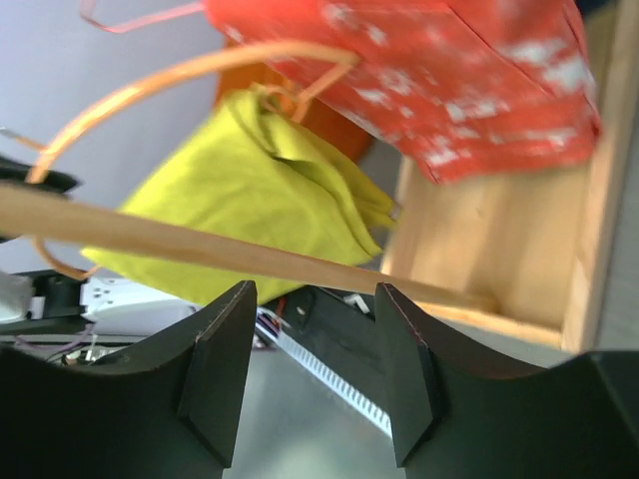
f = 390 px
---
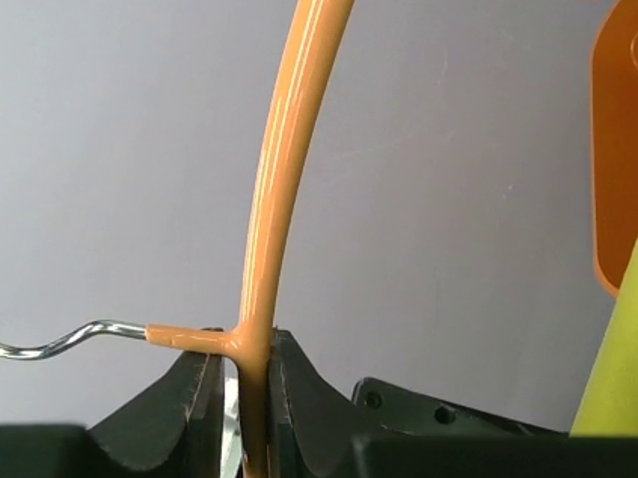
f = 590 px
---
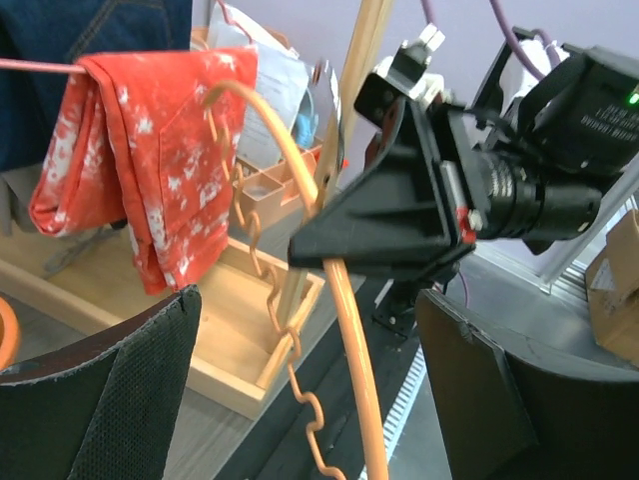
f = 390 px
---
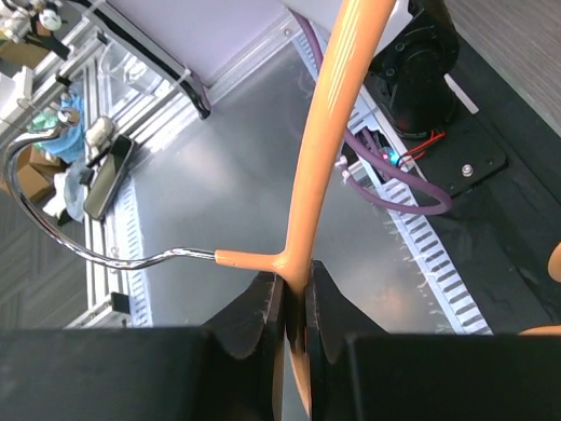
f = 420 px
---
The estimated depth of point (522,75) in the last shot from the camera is 402 mm.
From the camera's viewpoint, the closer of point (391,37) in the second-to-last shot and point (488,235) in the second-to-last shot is point (488,235) in the second-to-last shot.
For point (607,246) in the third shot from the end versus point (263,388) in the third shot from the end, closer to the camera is point (263,388) in the third shot from the end.
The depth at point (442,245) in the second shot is 764 mm.
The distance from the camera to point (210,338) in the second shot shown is 124 mm.
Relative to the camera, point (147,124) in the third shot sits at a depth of 367 mm.
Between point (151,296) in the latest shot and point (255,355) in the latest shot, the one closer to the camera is point (255,355) in the latest shot.
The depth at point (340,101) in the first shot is 358 mm.
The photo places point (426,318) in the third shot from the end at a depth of 746 mm.
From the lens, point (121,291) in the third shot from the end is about 618 mm away.
